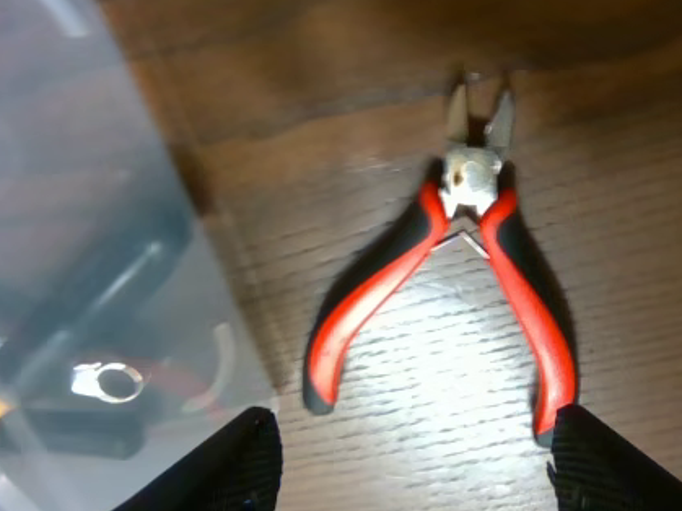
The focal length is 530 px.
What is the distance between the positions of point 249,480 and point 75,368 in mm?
138

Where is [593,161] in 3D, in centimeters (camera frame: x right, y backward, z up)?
(6.7, -13.3, 2.5)

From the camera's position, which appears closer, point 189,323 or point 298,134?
point 298,134

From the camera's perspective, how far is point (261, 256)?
6.52 inches

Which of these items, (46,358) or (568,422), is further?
(46,358)

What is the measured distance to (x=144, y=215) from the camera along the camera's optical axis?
16.8 cm

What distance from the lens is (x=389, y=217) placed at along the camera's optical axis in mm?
152

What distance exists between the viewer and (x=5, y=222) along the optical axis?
179 millimetres

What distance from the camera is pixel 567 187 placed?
0.14 meters

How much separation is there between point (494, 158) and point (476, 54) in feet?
0.09

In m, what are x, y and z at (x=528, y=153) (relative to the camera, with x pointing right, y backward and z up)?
(0.050, -0.136, 0.027)

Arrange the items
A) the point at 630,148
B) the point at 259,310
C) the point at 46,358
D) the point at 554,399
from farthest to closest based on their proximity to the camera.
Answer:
1. the point at 46,358
2. the point at 259,310
3. the point at 554,399
4. the point at 630,148

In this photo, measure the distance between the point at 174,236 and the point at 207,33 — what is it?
0.06 meters

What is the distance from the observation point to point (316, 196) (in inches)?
6.08

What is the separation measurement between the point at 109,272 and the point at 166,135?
0.05m

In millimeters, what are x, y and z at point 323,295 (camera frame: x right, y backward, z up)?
(-5, -166, -12)

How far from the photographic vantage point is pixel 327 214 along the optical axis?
15.5cm

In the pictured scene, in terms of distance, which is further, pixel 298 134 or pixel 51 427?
pixel 51 427

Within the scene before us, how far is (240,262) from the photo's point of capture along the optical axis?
168mm

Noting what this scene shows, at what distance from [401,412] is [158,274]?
0.09m

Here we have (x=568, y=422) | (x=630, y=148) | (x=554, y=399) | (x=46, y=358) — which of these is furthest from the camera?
(x=46, y=358)

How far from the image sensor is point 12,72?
16.0 cm

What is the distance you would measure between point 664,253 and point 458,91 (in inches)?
2.88
